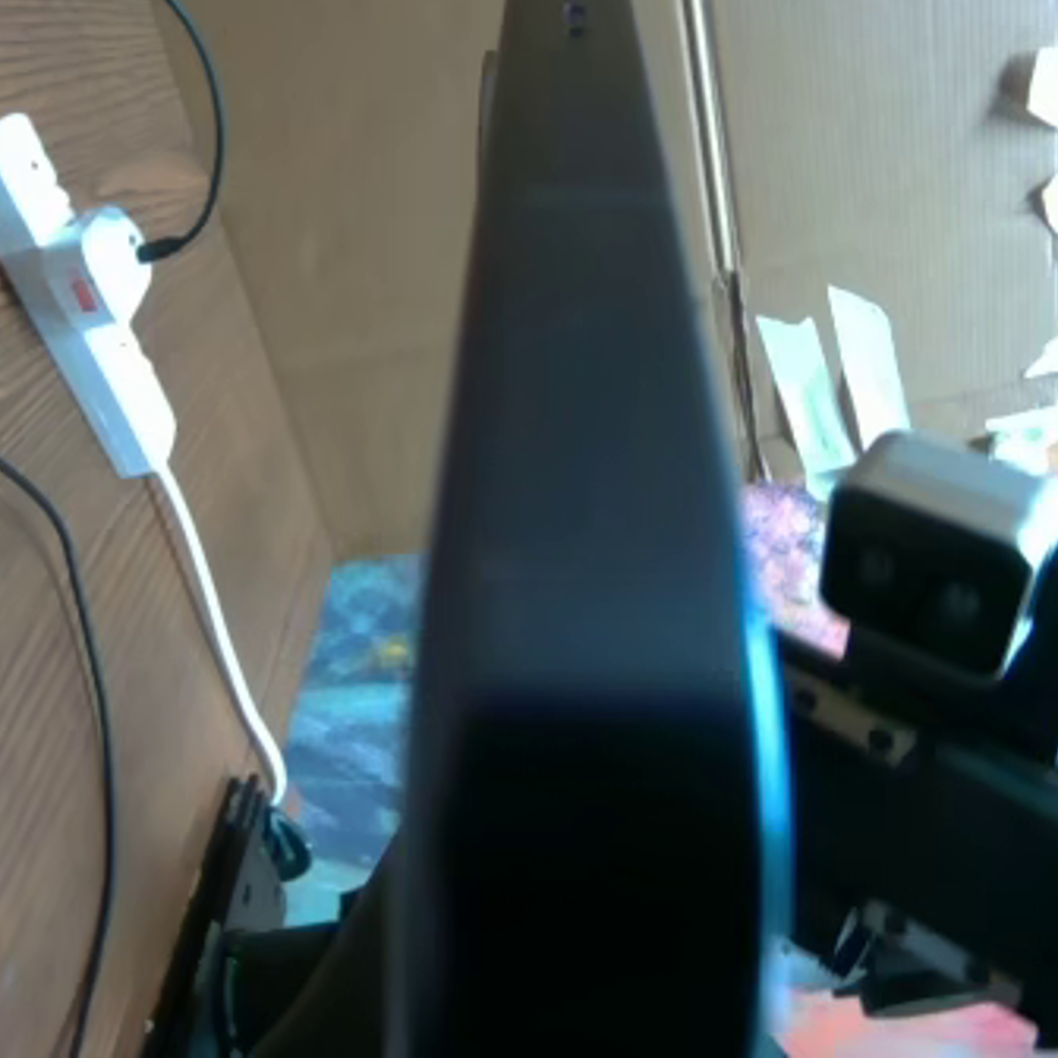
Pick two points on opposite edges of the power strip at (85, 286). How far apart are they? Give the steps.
Actual span ≈ 6.5 cm
Endpoints: (30, 318), (137, 257)
Apparent span = √((137 − 30)² + (318 − 257)²) = 123 px
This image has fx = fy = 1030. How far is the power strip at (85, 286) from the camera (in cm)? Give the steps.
Depth = focal length × actual span ÷ apparent span = 1030 × 6.5 ÷ 123 = 54.4 cm
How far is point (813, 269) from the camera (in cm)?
95.0
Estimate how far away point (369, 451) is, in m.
1.03
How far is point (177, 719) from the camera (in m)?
0.62
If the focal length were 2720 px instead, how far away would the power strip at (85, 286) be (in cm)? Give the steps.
Depth = focal length × actual span ÷ apparent span = 2720 × 6.5 ÷ 123 = 143.7 cm
